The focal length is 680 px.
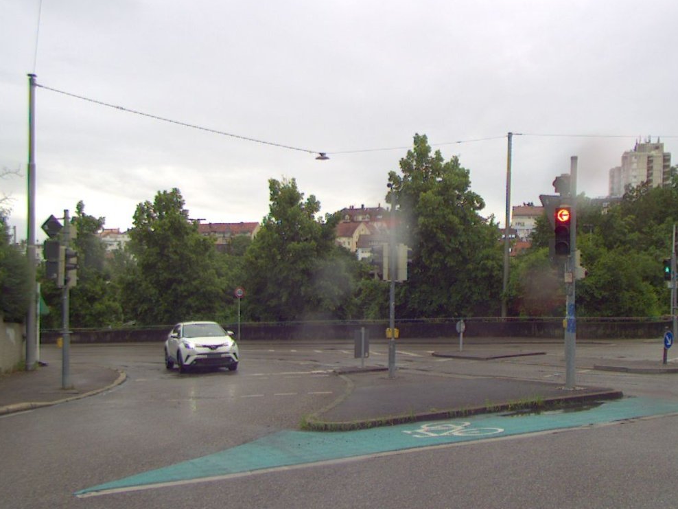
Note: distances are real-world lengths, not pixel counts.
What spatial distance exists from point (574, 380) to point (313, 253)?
2789 cm

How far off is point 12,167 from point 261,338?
20905 mm

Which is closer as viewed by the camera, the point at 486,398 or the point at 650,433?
the point at 650,433

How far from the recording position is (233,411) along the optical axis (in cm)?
1032

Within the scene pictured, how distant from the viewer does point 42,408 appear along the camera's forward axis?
11.1 meters

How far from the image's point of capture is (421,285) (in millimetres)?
35825

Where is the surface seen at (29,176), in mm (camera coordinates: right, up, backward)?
(-9658, 2329, -21271)

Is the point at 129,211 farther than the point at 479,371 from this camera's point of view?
Yes

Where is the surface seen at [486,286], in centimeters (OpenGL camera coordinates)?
(723, -156, -3318)

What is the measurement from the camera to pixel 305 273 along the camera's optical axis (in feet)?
129

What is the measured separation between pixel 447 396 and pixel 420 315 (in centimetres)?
2660

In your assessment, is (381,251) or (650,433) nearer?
(650,433)

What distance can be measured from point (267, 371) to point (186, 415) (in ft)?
24.0

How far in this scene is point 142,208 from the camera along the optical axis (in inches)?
1807

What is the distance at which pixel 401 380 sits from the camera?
13.1m

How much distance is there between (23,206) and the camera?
21199 mm

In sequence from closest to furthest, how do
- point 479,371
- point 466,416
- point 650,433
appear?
point 650,433 < point 466,416 < point 479,371

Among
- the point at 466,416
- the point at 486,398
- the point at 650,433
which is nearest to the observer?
the point at 650,433

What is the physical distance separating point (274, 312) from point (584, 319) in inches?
753

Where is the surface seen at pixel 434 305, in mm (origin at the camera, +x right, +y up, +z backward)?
(5022, -2583, -35611)

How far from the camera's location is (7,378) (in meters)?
16.0

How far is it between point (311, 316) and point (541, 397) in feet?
95.9

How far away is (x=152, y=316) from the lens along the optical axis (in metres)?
45.0
